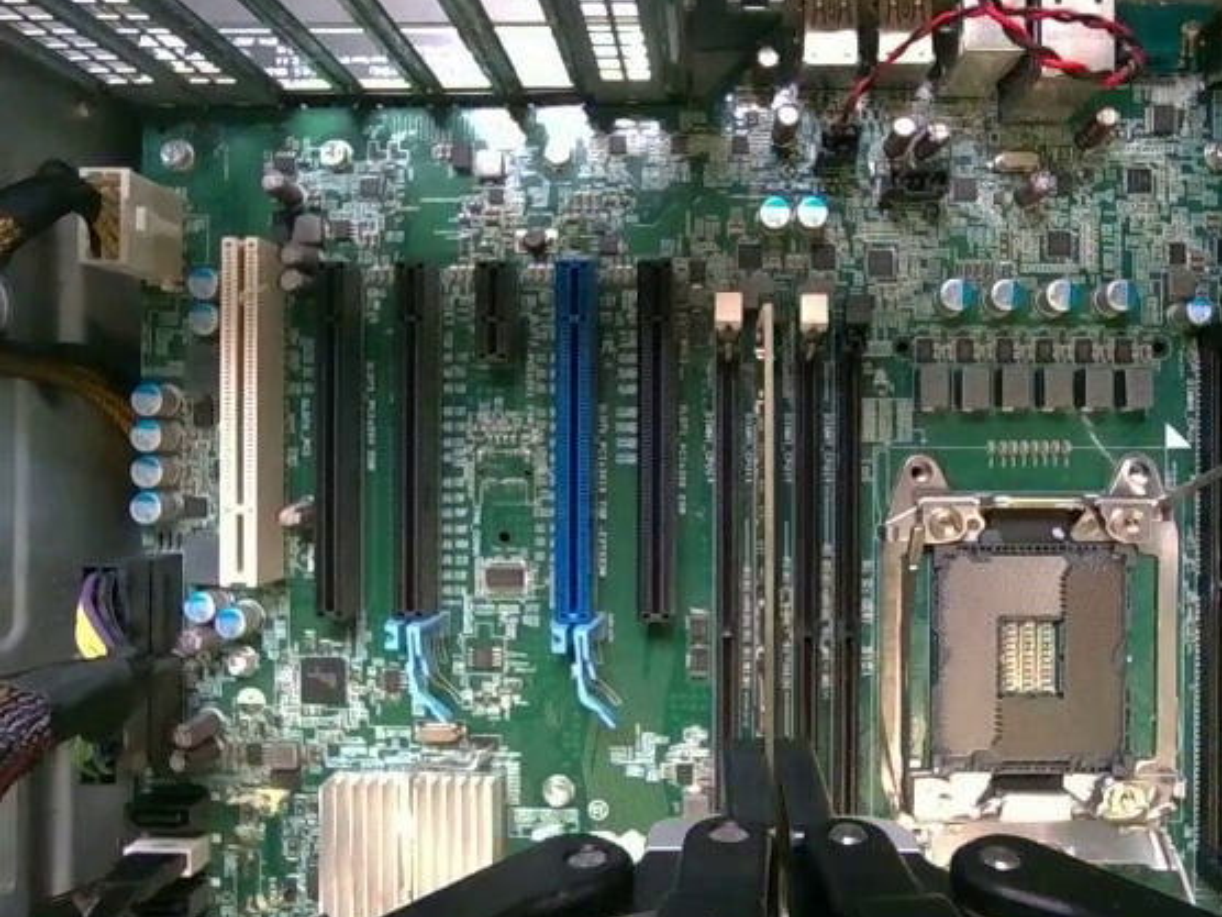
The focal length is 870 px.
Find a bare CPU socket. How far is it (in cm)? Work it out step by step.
Pixel: (1031, 656)
Opposite edges: (1028, 771), (1032, 546)
Span in the image = √((1032 - 1028)² + (771 - 546)²) = 225 px
Real span ≈ 5.7 cm
Depth = focal length × real span / span in the image = 870 × 5.7 / 225 = 22.0 cm
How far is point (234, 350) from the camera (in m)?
0.210
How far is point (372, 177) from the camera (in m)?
0.224
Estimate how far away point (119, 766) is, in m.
0.200
